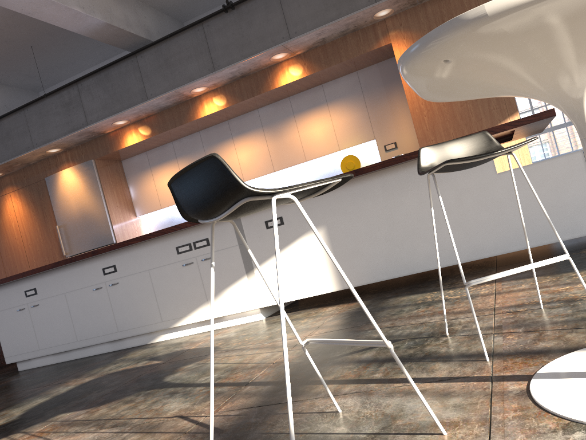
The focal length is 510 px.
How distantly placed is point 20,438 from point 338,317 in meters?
1.91

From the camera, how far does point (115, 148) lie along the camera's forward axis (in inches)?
282

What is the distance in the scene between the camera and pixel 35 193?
7.73 metres

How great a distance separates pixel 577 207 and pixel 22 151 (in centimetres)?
700

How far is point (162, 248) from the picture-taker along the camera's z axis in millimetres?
4485

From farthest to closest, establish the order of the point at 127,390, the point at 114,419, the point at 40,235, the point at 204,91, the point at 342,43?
1. the point at 40,235
2. the point at 204,91
3. the point at 342,43
4. the point at 127,390
5. the point at 114,419

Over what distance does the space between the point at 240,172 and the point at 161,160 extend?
1345 mm

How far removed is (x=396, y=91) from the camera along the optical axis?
6288 mm

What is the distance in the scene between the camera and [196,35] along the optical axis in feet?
19.7

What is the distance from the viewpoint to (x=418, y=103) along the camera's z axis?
223 inches

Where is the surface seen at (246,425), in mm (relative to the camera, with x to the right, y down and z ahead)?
(-237, 682, 1777)

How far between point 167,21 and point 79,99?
158cm

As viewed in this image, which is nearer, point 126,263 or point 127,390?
point 127,390

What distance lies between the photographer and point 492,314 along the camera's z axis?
2390mm

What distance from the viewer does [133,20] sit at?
6.13 m

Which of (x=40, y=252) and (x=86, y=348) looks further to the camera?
(x=40, y=252)

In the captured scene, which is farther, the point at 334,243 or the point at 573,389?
the point at 334,243

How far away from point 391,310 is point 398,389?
142 centimetres

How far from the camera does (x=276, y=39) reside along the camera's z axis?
5.67 meters

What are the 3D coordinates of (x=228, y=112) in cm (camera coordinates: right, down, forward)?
(-115, -158, 675)

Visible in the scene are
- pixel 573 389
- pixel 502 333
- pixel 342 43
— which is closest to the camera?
pixel 573 389

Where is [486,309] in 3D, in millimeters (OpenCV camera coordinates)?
(855, 391, 2524)

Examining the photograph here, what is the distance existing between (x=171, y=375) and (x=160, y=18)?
536cm
